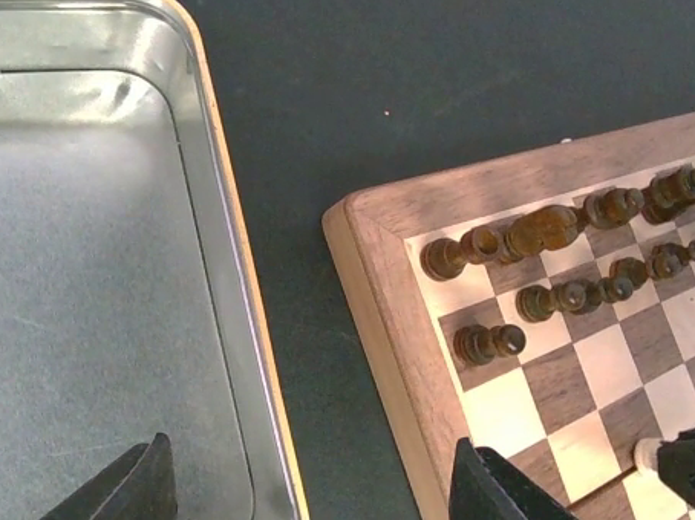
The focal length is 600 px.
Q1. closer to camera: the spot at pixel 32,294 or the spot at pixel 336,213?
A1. The spot at pixel 32,294, by the look of it.

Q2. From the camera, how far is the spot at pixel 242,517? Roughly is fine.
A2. It's about 207 mm away.

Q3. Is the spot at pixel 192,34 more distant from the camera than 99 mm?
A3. yes

